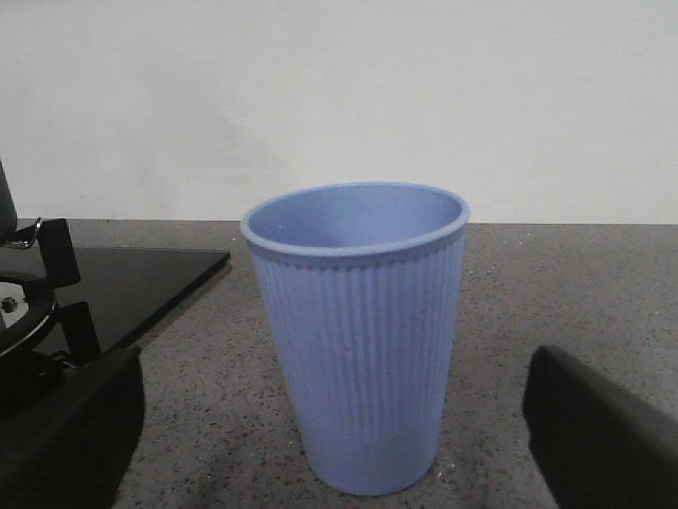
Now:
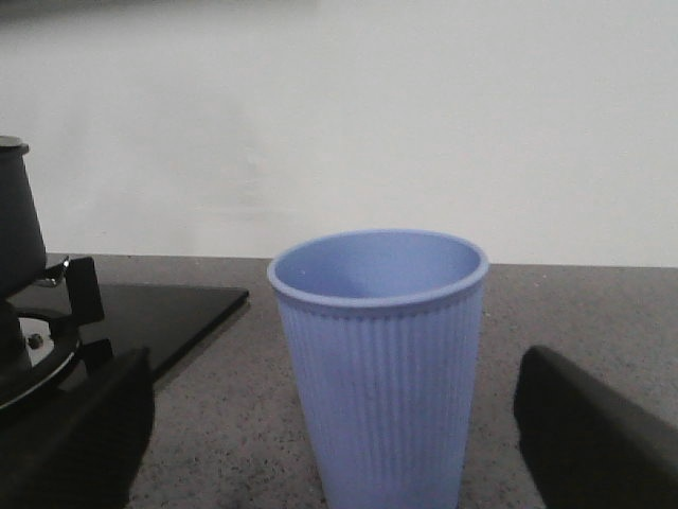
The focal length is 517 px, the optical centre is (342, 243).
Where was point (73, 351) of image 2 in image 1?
[49, 314]
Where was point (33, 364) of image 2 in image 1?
[7, 326]
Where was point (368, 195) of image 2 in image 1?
[351, 154]
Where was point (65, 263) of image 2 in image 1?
[37, 225]
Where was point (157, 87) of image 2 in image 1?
[129, 41]
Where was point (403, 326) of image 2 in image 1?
[379, 275]
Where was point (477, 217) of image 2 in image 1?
[461, 176]
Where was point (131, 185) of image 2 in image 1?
[107, 145]
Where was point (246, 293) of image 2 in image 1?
[227, 255]
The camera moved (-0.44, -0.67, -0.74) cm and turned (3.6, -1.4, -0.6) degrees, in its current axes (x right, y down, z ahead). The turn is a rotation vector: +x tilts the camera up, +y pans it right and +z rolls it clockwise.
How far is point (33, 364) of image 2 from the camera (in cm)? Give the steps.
In image 1: (7, 326)
Lens distortion: small
Corrected for the turn = (7, 326) rotated by (-3.6, 1.4, 0.6) degrees = (20, 355)
Disparity in x = 20 − 33 = -13 px
Pixels from centre = 20 − 342 = -322 px
Depth = (focal length × move right − pixels from centre × move ahead) / disparity = (517 × (-0.44) − (-322) × (-0.74)) / (-13) = (-227.48 − 238.28) / (-13) = -465.76 / (-13) = 35.8 cm
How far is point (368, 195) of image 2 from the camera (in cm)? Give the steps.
In image 1: (351, 154)
Lens distortion: small
Corrected for the turn = (351, 154) rotated by (-3.6, 1.4, 0.6) degrees = (364, 187)
Disparity in y = 187 − 195 = -8 px, too small to triangulate
Depth ≈ 51.3 cm
